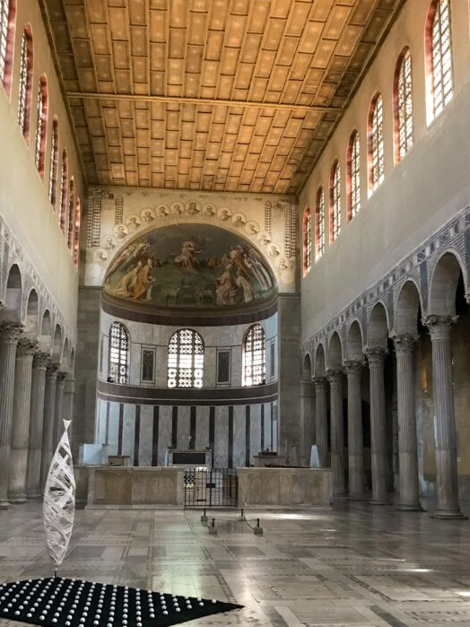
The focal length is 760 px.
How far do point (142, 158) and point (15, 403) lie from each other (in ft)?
41.9

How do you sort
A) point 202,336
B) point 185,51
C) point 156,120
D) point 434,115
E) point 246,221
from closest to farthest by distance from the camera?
point 434,115 < point 185,51 < point 156,120 < point 246,221 < point 202,336

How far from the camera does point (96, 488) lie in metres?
20.4

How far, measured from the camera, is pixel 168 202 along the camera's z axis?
1352 inches

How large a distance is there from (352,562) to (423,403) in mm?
18856

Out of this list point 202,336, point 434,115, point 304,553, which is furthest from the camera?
point 202,336

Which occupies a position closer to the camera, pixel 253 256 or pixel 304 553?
pixel 304 553

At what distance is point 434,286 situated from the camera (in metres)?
18.2

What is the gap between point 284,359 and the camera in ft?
111

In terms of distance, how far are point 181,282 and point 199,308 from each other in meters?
1.87

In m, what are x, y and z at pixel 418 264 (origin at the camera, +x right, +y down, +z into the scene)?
(4.61, -1.24, 19.14)

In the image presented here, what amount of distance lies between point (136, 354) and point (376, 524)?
25244 millimetres

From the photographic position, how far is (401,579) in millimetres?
8384

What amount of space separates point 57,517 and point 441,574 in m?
4.47

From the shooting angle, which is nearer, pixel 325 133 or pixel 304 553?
pixel 304 553

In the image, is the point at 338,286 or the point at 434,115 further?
the point at 338,286

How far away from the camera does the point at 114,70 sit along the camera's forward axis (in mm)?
24645

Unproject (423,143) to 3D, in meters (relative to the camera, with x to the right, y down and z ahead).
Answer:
(4.68, -4.20, 18.92)

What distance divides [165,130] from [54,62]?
18.8 ft

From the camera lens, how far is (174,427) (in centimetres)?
3970

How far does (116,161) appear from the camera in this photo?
31572 mm

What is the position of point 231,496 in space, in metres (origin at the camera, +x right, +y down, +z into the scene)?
(-0.10, 6.05, 25.13)

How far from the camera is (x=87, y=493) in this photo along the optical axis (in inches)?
898
